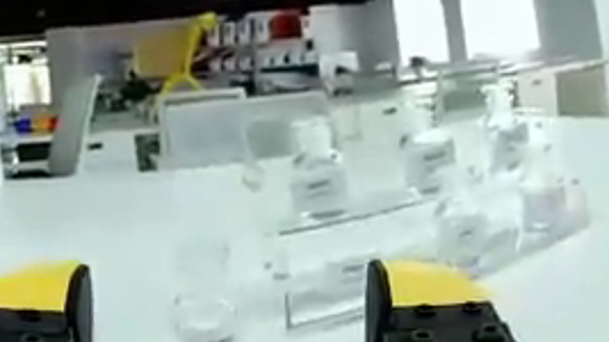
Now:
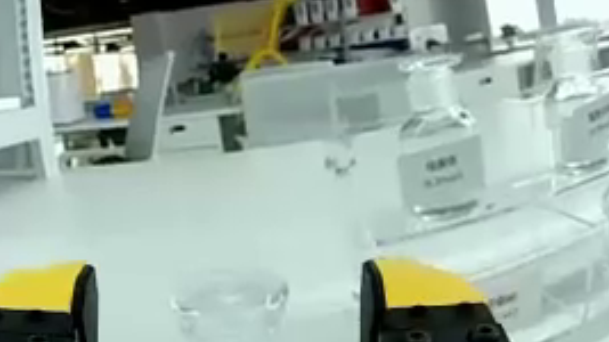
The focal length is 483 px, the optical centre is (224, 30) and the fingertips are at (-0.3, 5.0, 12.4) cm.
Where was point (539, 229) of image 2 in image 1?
[401, 233]
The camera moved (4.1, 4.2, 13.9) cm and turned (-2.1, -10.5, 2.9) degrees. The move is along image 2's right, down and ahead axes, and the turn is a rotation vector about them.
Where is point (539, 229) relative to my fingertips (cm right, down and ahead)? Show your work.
Match in image 1: (401, 233)
Lens distortion: too large to triangulate
Estimated depth ~ 19.0 cm
Right of the camera ~ 15.8 cm
Down from the camera ~ 10.0 cm
Offset = (right, down, depth) - fingertips = (15.8, 10.0, 19.0) - (-0.3, 5.0, 12.4) = (16.1, 5.0, 6.6) cm
Is that point where the fingertips would close? no
